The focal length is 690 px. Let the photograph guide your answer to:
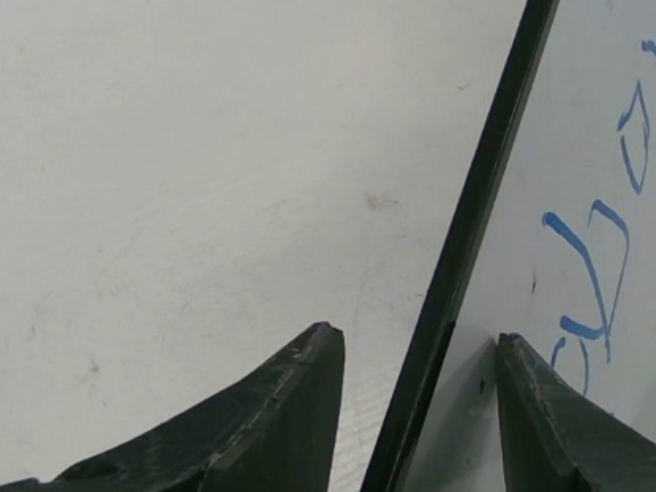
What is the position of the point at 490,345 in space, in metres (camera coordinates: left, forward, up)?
(-0.035, 0.143, -0.021)

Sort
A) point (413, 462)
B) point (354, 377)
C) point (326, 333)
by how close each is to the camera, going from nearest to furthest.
point (413, 462) → point (326, 333) → point (354, 377)

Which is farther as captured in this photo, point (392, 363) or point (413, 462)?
point (392, 363)

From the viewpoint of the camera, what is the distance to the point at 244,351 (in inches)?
16.39

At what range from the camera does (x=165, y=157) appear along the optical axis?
468 millimetres

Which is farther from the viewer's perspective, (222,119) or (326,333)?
(222,119)

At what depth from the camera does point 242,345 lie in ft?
1.37

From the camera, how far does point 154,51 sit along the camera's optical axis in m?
0.50

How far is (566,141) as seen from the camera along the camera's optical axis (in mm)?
167

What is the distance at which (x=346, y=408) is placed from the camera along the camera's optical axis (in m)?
0.40

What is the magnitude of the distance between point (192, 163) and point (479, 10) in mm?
229

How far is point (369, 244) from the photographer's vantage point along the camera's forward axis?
0.43 m

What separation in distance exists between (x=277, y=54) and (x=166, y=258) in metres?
0.16

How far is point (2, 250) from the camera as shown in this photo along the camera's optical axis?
0.46 metres

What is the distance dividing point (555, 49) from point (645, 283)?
14.3cm

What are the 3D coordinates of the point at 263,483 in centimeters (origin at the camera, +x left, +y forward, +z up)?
(0.8, 8.6, -3.0)

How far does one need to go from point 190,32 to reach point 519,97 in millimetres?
403

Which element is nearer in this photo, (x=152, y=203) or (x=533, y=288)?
(x=533, y=288)

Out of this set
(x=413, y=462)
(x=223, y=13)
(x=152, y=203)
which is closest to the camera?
(x=413, y=462)

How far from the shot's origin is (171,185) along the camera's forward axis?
0.46 meters

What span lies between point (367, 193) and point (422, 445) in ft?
1.08

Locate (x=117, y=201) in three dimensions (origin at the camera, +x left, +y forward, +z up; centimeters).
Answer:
(13.0, 46.0, 2.8)

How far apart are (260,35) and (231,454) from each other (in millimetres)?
449
